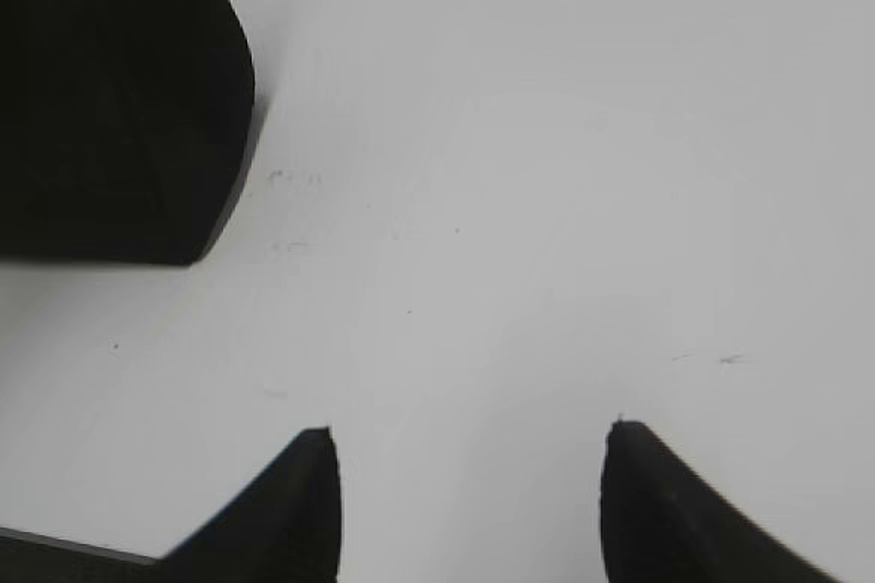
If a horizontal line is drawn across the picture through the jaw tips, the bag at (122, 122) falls above it.
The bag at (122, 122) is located 26 centimetres from the end effector's fingertips.
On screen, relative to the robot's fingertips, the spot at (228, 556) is lower.
